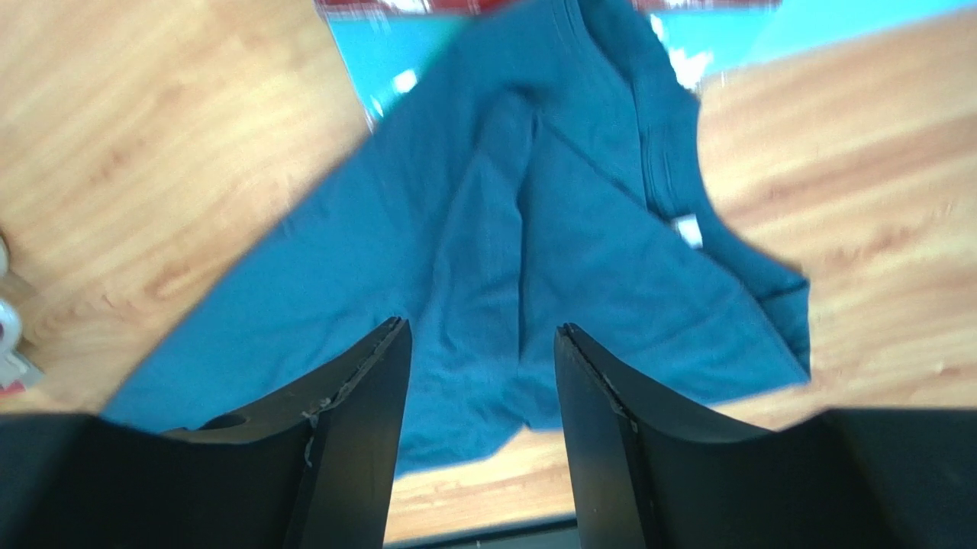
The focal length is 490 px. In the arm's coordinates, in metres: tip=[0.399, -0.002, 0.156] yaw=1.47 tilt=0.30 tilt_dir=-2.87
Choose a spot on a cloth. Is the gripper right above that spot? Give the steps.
Cloth: pixel (483, 229)
Spot straight below the gripper: (511, 163)
Error right in the picture ≈ -0.015 m
Error up in the picture ≈ -0.040 m
Picture right, in the arm's axes = (cos(yaw), sin(yaw)) = (cos(1.47), sin(1.47)) = (0.101, 0.995)
Picture up, in the arm's axes = (-sin(yaw), cos(yaw)) = (-0.995, 0.101)
Move = error right × picture right + error up × picture up = -0.015 × (0.101, 0.995) + (-0.040) × (-0.995, 0.101) = (0.038, -0.019) m
Target = tip + move = (0.399, -0.002) + (0.038, -0.019) = (0.437, -0.021) m
Length of the move = √(0.038² + (-0.019)²) = 0.042 m
Lined up (within 0.02 m)? 0.042 ≥ 0.02, so no
